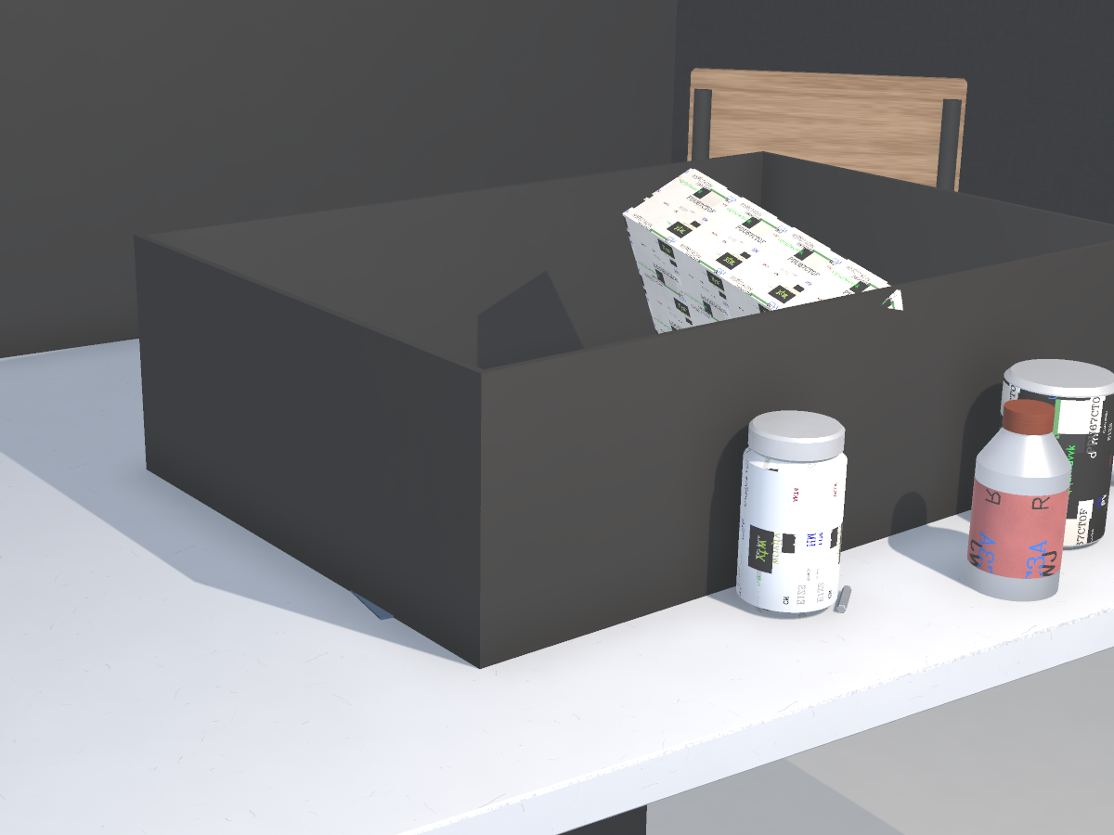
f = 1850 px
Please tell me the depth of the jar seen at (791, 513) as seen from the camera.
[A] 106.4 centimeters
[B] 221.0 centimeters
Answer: [A] 106.4 centimeters
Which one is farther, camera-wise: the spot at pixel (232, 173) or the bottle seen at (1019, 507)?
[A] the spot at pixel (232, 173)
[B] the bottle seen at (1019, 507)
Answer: [A] the spot at pixel (232, 173)
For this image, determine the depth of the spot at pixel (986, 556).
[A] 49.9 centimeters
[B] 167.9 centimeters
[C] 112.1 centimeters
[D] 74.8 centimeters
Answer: [C] 112.1 centimeters
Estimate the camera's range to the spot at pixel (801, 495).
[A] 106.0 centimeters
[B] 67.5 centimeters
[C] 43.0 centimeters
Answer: [A] 106.0 centimeters
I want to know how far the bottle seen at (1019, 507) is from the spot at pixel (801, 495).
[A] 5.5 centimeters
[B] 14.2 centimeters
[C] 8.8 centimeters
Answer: [B] 14.2 centimeters
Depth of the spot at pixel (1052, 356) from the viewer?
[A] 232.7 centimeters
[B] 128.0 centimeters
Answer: [B] 128.0 centimeters
